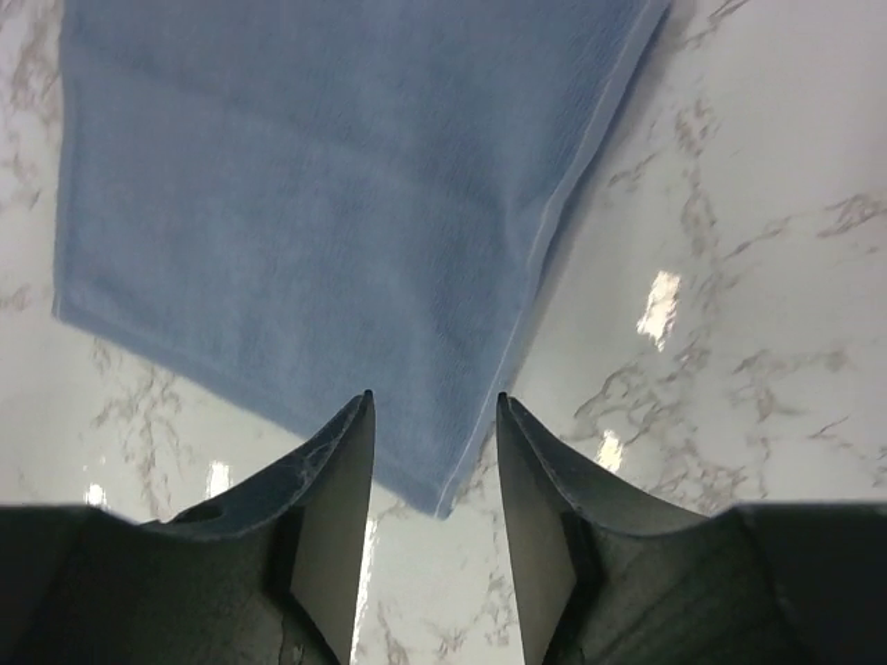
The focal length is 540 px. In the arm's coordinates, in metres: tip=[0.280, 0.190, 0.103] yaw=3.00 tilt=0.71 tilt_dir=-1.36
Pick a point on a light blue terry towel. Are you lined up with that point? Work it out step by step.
Light blue terry towel: at (315, 190)
Spot straight below the gripper: (497, 340)
Gap right in the image ≈ -0.083 m
Gap up in the image ≈ 0.065 m
Image right, in the arm's axes = (cos(yaw), sin(yaw)) = (cos(3.00), sin(3.00)) = (-0.990, 0.141)
Image up, in the arm's axes = (-sin(yaw), cos(yaw)) = (-0.141, -0.990)
Move = gap right · image right + gap up · image up = -0.083 · (-0.990, 0.141) + 0.065 · (-0.141, -0.990) = (0.073, -0.076) m
Goal = tip + move = (0.280, 0.190) + (0.073, -0.076) = (0.353, 0.114) m
Length of the move = √(0.073² + (-0.076)²) = 0.105 m
Lined up (within 0.02 m)? 0.105 ≥ 0.02, so no
